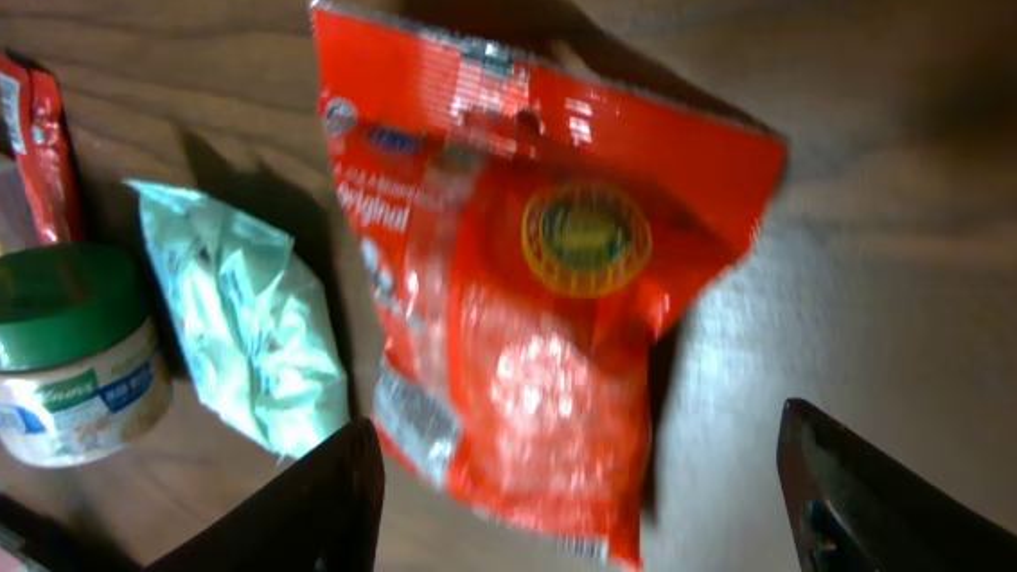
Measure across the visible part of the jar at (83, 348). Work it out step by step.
True size ≈ 10.0 cm
Edge pixels: (83, 243), (83, 463)
Size in the image = 463 - 243 = 220 px
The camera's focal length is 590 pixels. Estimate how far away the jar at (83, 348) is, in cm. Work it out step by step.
Depth = focal length · true size / size in the image = 590 · 10.0 / 220 = 26.8 cm
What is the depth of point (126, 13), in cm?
20.7
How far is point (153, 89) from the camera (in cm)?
21.8
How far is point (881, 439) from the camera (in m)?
0.150
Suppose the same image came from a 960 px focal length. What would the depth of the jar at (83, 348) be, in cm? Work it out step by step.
Depth = focal length · true size / size in the image = 960 · 10.0 / 220 = 43.6 cm
